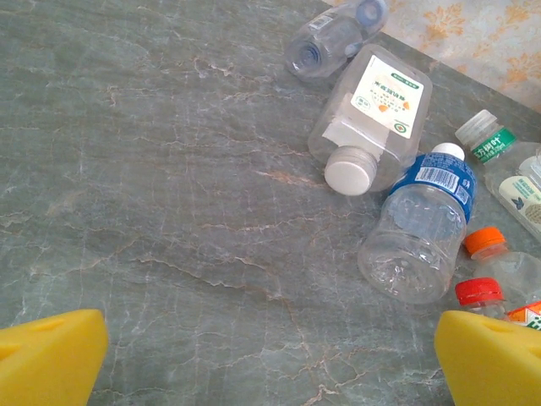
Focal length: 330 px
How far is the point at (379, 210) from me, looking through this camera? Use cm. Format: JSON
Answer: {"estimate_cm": 30.4}
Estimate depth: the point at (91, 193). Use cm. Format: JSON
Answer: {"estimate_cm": 22.6}
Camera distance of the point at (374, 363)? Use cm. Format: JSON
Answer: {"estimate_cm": 23.5}
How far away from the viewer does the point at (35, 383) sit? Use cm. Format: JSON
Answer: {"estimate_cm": 6.7}
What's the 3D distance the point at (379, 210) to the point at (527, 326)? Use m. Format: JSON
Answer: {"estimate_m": 0.138}
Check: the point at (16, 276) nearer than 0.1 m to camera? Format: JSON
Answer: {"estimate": false}
